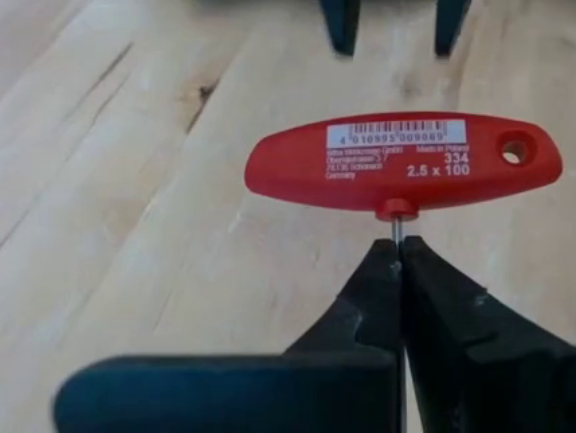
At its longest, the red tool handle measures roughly 8 cm.
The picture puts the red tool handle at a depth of 10 cm.
